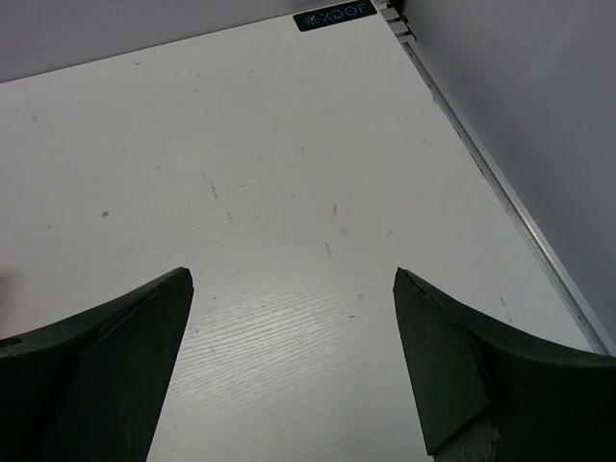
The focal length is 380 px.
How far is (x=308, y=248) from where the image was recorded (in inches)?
14.57

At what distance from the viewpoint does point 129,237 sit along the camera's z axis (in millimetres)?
373

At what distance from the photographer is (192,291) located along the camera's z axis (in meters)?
0.153

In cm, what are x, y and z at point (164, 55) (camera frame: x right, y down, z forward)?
(-18.1, -22.7, 46.8)

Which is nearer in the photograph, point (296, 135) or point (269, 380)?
point (269, 380)

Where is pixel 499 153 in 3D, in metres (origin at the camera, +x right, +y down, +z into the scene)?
(0.224, -0.098, 0.440)

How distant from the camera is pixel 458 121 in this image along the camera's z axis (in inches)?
17.68

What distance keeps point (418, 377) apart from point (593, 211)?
0.341 metres

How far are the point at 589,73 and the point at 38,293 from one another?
533 millimetres

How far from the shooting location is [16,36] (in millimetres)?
412

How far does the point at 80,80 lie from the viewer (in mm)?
451

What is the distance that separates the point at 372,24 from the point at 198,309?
1.380ft

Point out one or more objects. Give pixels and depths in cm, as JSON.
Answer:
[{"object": "black sticker", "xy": [335, 16], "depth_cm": 49.9}, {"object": "table", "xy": [270, 173], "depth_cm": 40.3}]

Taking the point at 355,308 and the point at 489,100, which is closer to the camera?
the point at 355,308

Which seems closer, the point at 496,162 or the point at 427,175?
the point at 427,175

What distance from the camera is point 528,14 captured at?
36.0 centimetres

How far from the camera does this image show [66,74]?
0.454 metres

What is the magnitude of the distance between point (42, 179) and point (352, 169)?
0.332m
